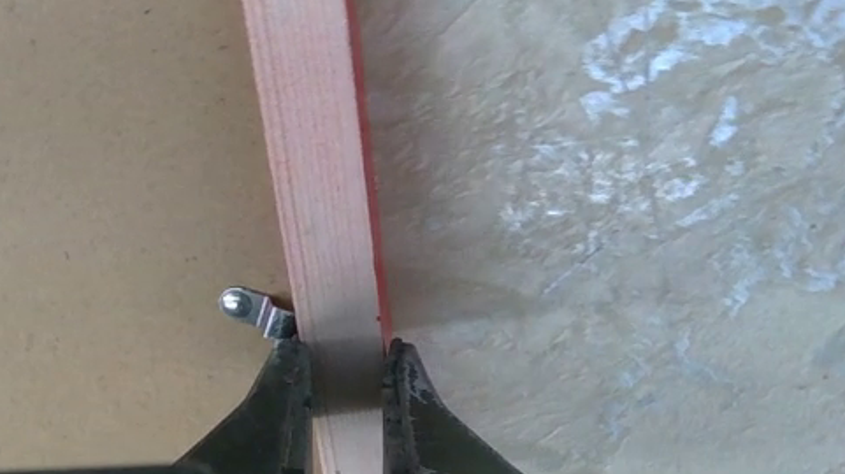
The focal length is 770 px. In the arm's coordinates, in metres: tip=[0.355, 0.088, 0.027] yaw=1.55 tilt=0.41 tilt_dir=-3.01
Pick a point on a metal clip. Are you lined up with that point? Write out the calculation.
Metal clip: at (248, 306)
Where the gripper would land: (358, 327)
Gap right in the picture ≈ -0.022 m
Gap up in the picture ≈ 0.006 m
Picture right, in the arm's axes = (cos(yaw), sin(yaw)) = (cos(1.55), sin(1.55)) = (0.021, 1.000)
Picture up, in the arm's axes = (-sin(yaw), cos(yaw)) = (-1.000, 0.021)
Move = gap right × picture right + gap up × picture up = -0.022 × (0.021, 1.000) + 0.006 × (-1.000, 0.021) = (-0.006, -0.022) m
Goal = tip + move = (0.355, 0.088) + (-0.006, -0.022) = (0.349, 0.066) m
Length of the move = √((-0.006)² + (-0.022)²) = 0.023 m
Lined up (within 0.02 m)? 0.023 ≥ 0.02, so no
